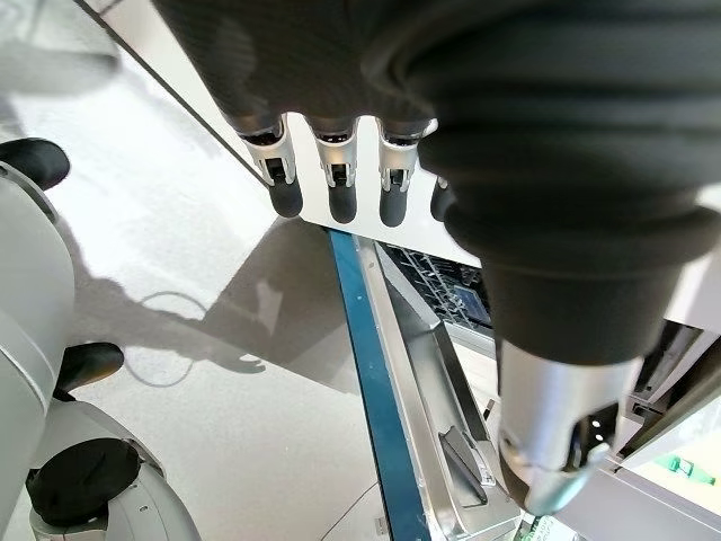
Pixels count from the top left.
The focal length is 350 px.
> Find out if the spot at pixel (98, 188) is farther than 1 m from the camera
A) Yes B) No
B)
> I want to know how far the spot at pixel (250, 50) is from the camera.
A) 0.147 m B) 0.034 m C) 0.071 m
C)
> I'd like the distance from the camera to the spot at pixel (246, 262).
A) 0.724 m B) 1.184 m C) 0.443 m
A)
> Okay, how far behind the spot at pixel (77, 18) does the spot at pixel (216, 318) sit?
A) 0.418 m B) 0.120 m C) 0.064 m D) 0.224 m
D)
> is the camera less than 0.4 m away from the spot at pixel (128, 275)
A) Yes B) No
B)
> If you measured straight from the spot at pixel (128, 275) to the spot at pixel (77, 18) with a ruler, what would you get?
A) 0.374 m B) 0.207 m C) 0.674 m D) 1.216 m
A)
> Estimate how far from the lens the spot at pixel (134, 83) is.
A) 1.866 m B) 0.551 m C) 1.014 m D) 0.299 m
B)
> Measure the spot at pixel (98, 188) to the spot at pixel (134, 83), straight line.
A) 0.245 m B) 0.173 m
B)
